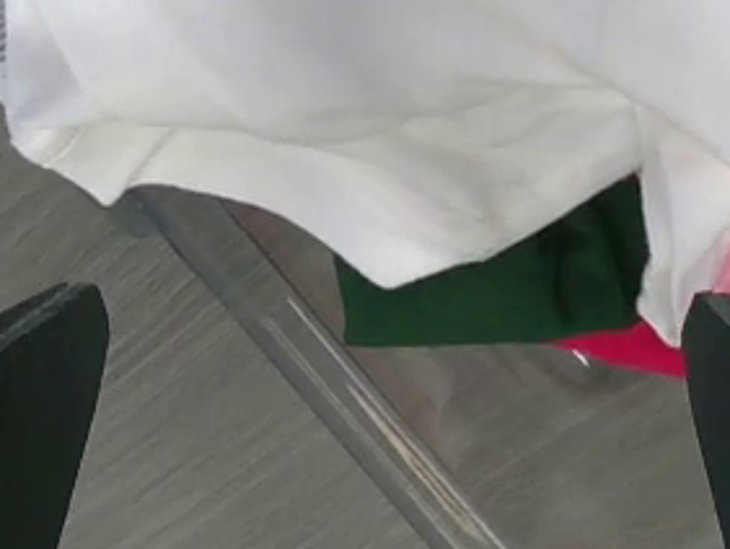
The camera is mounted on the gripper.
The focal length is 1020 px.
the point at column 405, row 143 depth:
217 mm.
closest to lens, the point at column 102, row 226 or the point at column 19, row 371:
The point at column 19, row 371.
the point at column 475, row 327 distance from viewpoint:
245 mm.
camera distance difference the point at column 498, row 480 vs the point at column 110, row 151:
137 mm.
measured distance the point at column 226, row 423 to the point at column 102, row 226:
87 mm.
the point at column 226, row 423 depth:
388 mm.
